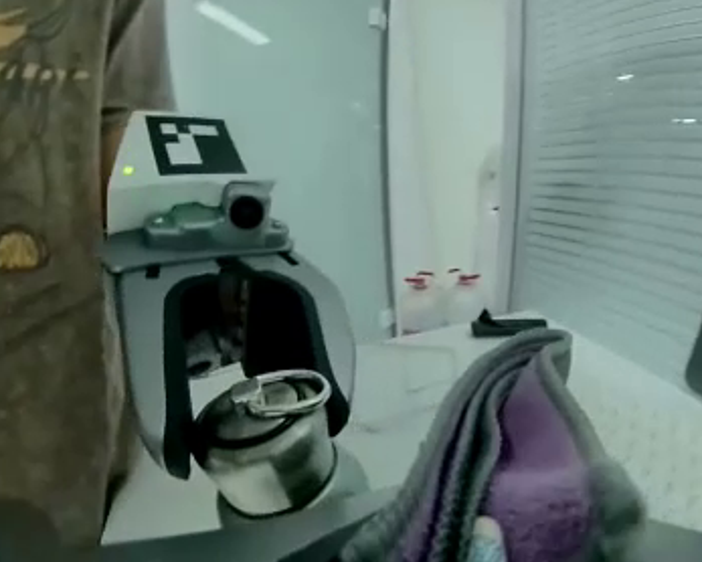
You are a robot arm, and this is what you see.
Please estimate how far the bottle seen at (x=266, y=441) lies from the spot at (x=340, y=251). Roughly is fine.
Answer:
53 in
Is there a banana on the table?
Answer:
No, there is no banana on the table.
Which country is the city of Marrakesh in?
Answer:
Marrakesh is in Morocco.
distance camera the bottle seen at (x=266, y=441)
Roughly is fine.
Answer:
4 in
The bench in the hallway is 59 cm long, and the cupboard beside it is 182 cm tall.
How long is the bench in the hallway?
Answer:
The bench in the hallway is 59 cm long.
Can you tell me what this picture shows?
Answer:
A gripper with a camera and a black-and-white marker on it is next to a shiny metal canister on a white table, with a folded cloth nearby and red-topped bottles in the background.
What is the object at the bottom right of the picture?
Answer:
A folded grey and purple cloth
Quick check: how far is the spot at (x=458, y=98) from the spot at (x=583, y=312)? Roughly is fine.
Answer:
66 in
